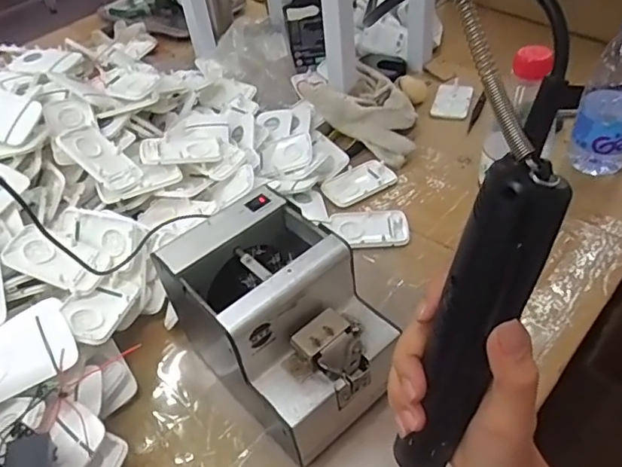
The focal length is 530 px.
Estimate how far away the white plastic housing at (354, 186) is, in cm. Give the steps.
Edges: (327, 198), (388, 167)
True span ≈ 9.2 cm
Apparent span = √((388 - 327)² + (198 - 167)²) = 68 px
Depth = focal length × true span / apparent span = 530 × 9.2 / 68 = 71.7 cm
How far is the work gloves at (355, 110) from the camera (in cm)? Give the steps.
Edges: (296, 75), (410, 153)
True span ≈ 20.2 cm
Apparent span = √((410 - 296)² + (153 - 75)²) = 138 px
Depth = focal length × true span / apparent span = 530 × 20.2 / 138 = 77.6 cm
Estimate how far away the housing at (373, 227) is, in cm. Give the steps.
Edges: (327, 227), (408, 223)
True span ≈ 9.8 cm
Apparent span = √((408 - 327)² + (227 - 223)²) = 81 px
Depth = focal length × true span / apparent span = 530 × 9.8 / 81 = 64.1 cm
